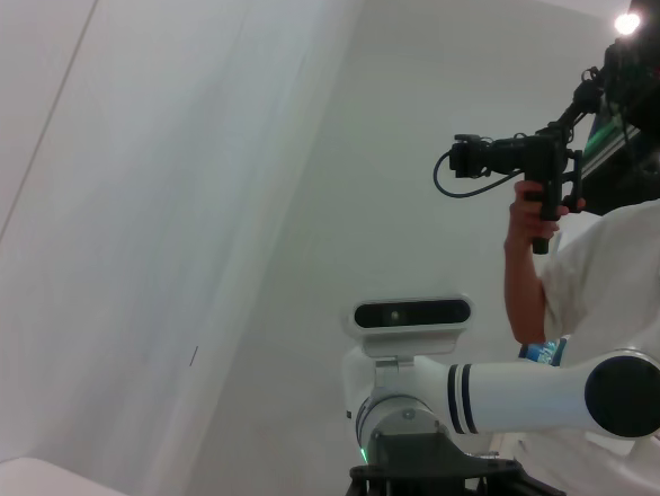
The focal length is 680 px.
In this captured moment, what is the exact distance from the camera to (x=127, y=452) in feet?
3.906

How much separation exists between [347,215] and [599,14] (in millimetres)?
802

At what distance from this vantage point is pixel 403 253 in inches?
67.31

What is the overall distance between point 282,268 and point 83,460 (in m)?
0.773

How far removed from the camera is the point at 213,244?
1.243 m

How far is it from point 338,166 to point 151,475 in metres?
0.834

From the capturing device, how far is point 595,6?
1727 mm

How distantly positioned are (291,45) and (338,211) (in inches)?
20.83

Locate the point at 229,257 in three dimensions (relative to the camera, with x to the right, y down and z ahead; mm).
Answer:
(-202, 19, 1367)

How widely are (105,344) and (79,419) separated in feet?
0.369

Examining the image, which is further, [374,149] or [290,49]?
[374,149]

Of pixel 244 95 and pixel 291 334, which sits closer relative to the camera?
pixel 244 95

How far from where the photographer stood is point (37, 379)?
2.635 feet

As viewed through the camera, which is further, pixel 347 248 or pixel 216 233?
pixel 347 248

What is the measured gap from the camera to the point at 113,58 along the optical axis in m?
0.720

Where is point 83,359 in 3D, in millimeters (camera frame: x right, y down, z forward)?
(-322, 146, 900)

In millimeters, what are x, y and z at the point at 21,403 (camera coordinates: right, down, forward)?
(-354, 178, 790)

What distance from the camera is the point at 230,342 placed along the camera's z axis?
5.286 ft

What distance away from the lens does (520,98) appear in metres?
1.722

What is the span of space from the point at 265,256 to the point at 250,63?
630 millimetres

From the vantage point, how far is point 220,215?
1.225m
